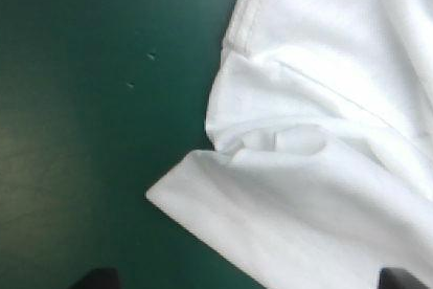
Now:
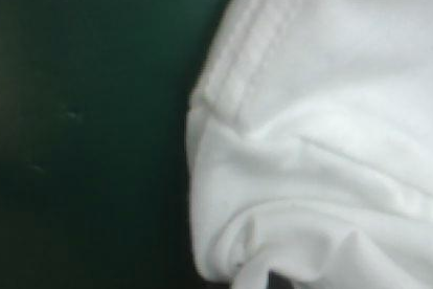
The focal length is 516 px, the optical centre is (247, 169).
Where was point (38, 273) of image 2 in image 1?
[139, 143]
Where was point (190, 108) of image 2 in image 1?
[222, 48]
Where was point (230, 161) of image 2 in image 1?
[243, 80]
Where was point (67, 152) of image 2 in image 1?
[161, 73]
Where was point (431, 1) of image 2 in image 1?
[348, 1]
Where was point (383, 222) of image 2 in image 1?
[329, 122]
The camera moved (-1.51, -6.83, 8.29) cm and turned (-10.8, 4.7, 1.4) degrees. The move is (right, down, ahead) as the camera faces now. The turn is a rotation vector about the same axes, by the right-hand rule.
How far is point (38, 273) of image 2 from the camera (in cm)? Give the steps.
In image 1: (139, 143)
Lens distortion: small
With the camera's turn undone = (139, 143) rotated by (10.8, -4.7, -1.4) degrees = (88, 45)
Disparity in y = 45 - 273 = -228 px
Pixels from centre = 45 - 169 = -124 px
Depth = (focal length × move down - pixels from centre × move ahead) / disparity = (516 × (-6.83) - (-124) × 8.29) / (-228) = (-3524.28 - (-1027.96)) / (-228) = -2496.32 / (-228) = 10.9 cm
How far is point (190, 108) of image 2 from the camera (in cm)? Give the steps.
In image 1: (222, 48)
Lens distortion: small
With the camera's turn undone = (222, 48) rotated by (10.8, -4.7, -1.4) degrees = (172, -61)
Disparity in y = -61 - 108 = -169 px
Pixels from centre = -61 - 169 = -230 px
Depth = (focal length × move down - pixels from centre × move ahead) / disparity = (516 × (-6.83) - (-230) × 8.29) / (-169) = (-3524.28 - (-1906.7)) / (-169) = -1617.58 / (-169) = 9.6 cm
